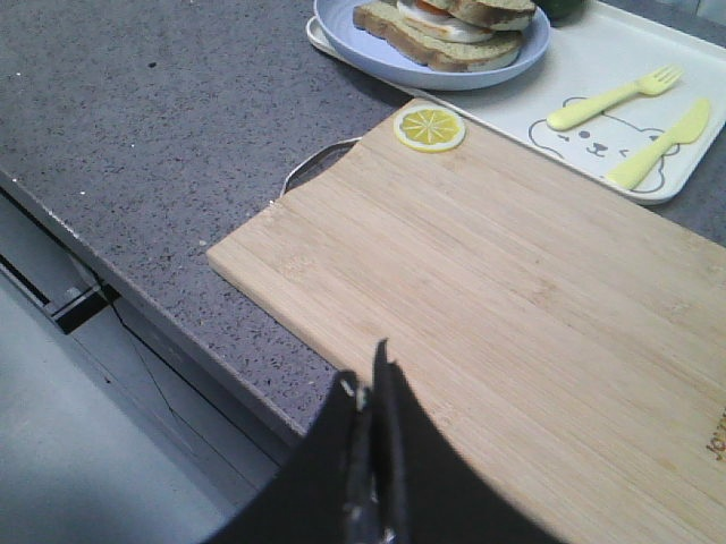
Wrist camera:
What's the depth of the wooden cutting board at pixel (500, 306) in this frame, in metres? 0.350 metres.
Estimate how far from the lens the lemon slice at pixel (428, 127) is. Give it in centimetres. 45.3 centimetres.
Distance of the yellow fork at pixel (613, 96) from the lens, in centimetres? 50.0 centimetres.
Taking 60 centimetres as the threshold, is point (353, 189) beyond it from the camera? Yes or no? No.
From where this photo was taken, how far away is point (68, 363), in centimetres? 121.9 centimetres.
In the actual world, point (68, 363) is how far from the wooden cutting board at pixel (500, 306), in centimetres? 114.4 centimetres.
